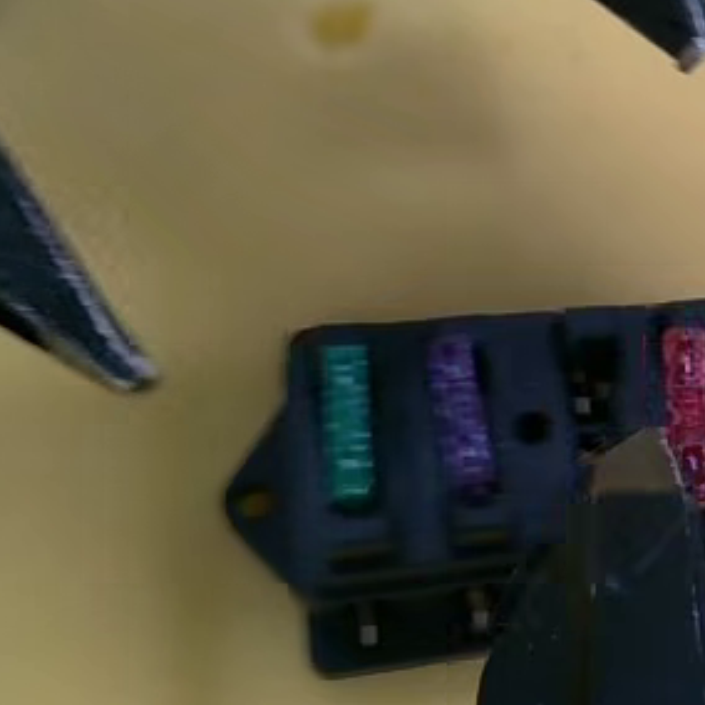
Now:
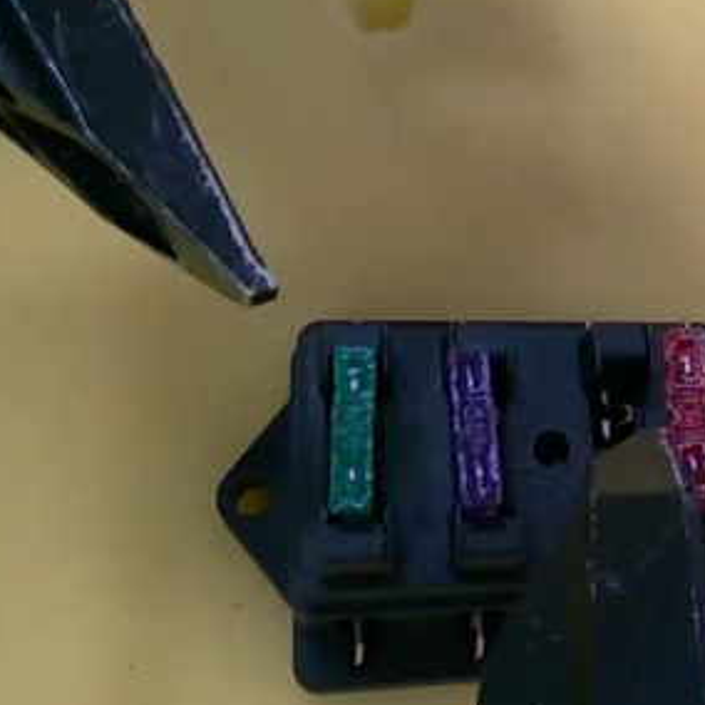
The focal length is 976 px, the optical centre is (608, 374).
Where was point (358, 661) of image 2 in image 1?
[370, 642]
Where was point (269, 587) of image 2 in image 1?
[278, 581]
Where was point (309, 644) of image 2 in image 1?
[322, 631]
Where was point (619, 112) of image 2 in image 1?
[572, 112]
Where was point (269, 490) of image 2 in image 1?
[271, 492]
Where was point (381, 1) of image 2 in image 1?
[338, 20]
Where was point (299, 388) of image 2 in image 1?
[291, 390]
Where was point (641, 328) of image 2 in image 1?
[612, 311]
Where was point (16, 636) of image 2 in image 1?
[41, 647]
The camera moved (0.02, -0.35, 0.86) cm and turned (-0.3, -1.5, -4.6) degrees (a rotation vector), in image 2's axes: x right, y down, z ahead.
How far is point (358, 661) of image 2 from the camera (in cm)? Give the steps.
Match in image 1: (370, 642)
Lens distortion: small
Corrected for the turn = (370, 642) rotated by (0.3, 1.5, 4.6) degrees = (377, 616)
Parallax in y = 616 - 661 = -45 px
Pixels from centre = 616 - 374 = 242 px
Depth = (focal length * move down - pixels from centre * move ahead) / parallax = (976 * (-0.35) - 242 * 0.86) / (-45) = (-341.6 - 208.12) / (-45) = -549.72 / (-45) = 12.2 cm
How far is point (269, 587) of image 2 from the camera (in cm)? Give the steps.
Match in image 1: (278, 581)
Lens distortion: small
Corrected for the turn = (278, 581) rotated by (0.3, 1.5, 4.6) degrees = (291, 548)
Parallax in y = 548 - 587 = -39 px
Pixels from centre = 548 - 374 = 174 px
Depth = (focal length * move down - pixels from centre * move ahead) / parallax = (976 * (-0.35) - 174 * 0.86) / (-39) = (-341.6 - 149.64) / (-39) = -491.24 / (-39) = 12.6 cm
